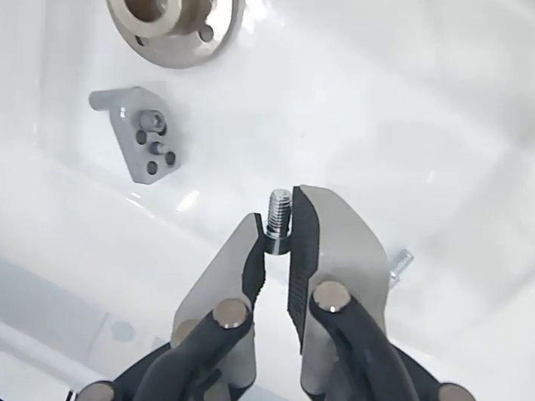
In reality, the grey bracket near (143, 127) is 2.9 cm wide.
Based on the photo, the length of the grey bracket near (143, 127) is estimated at 4.8 cm.
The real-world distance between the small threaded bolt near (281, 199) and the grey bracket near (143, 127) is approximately 9.8 cm.
